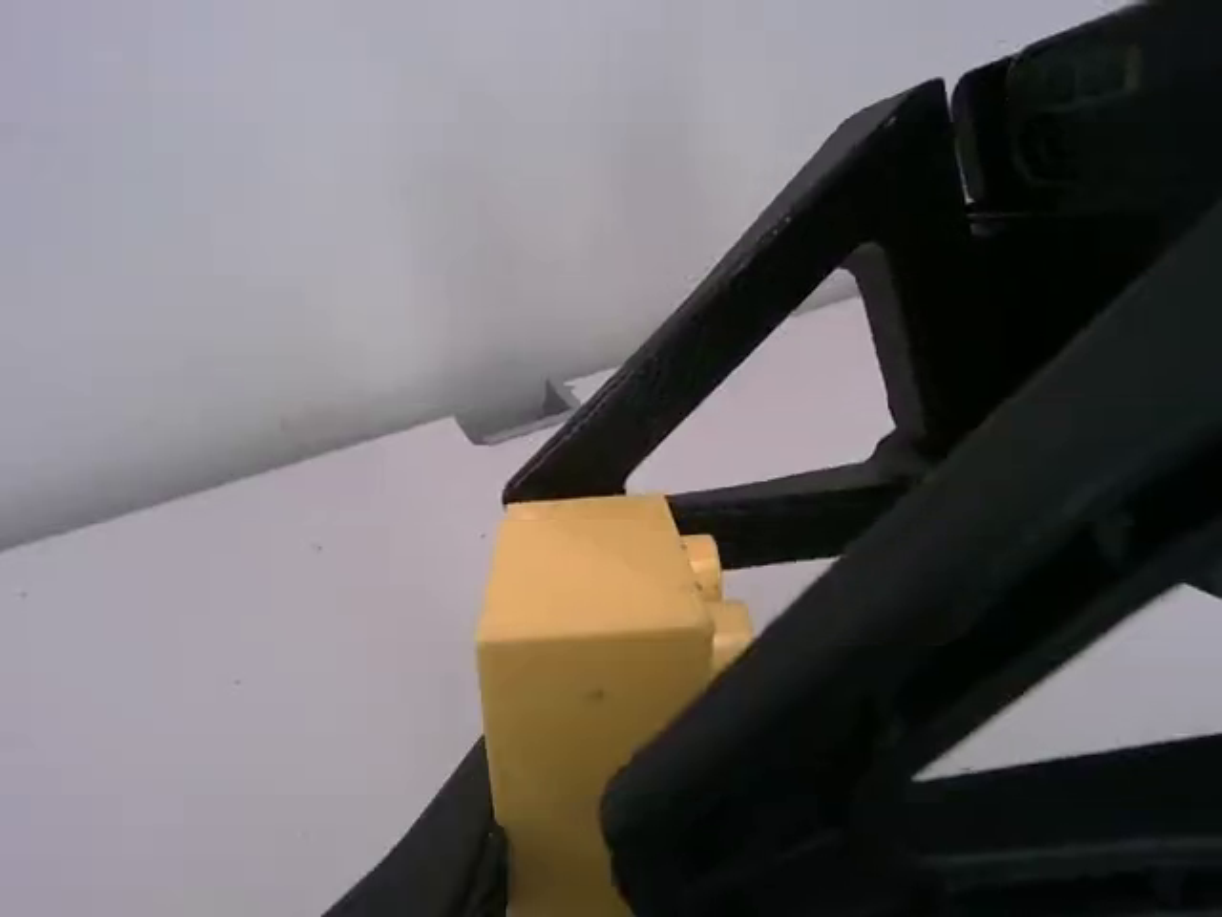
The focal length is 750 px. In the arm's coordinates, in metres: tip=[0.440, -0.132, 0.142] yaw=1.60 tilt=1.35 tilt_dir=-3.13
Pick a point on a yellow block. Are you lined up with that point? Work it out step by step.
Yellow block: at (594, 709)
Spot straight below the gripper: (631, 736)
Gap right in the image: about -0.005 m
Gap up in the image: about -0.014 m, after correcting for the viewing angle (in raw pixels, the point is above the landing spot)
Image right, in the arm's axes = (cos(yaw), sin(yaw)) = (cos(1.60), sin(1.60)) = (-0.029, 1.000)
Image up, in the arm's axes = (-sin(yaw), cos(yaw)) = (-1.000, -0.029)
Move = gap right * image right + gap up * image up = -0.005 * (-0.029, 1.000) + (-0.014) * (-1.000, -0.029) = (0.014, -0.005) m
Goal = tip + move = (0.440, -0.132) + (0.014, -0.005) = (0.454, -0.137) m
Length of the move = sqrt(0.014^2 + (-0.005)^2) = 0.015 m
Lined up (within 0.02 m)? 0.015 < 0.02, so yes
